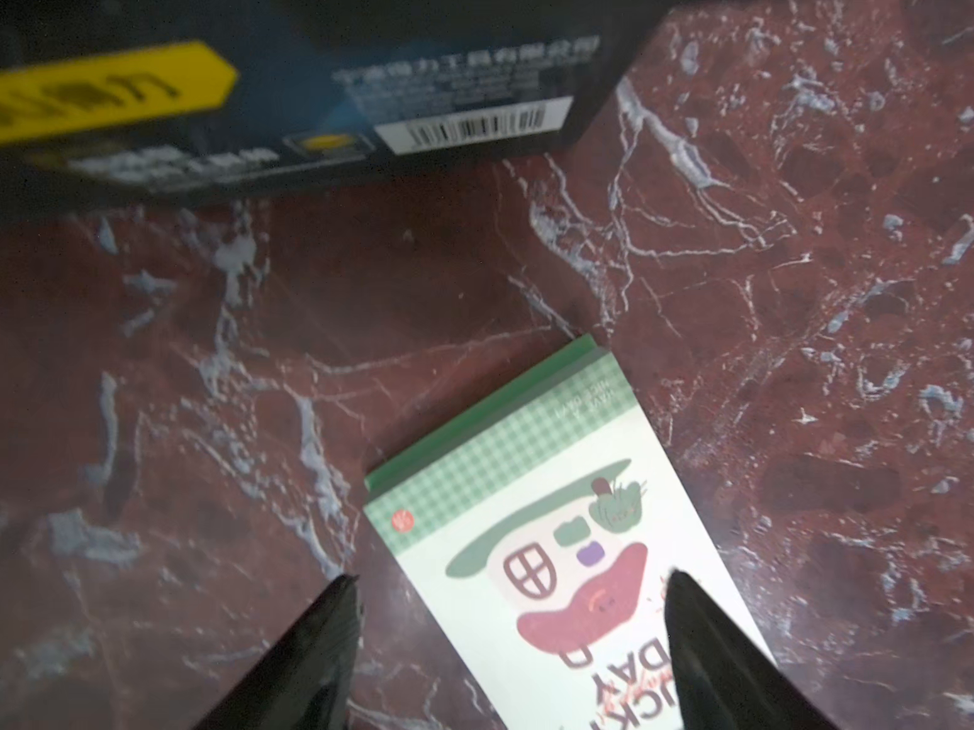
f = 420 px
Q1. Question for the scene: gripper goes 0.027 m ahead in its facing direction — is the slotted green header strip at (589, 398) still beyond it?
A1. Yes.

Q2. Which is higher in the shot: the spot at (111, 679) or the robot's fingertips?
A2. The robot's fingertips.

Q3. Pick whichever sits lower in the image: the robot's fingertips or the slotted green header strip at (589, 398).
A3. The robot's fingertips.

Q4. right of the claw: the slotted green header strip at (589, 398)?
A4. Yes.

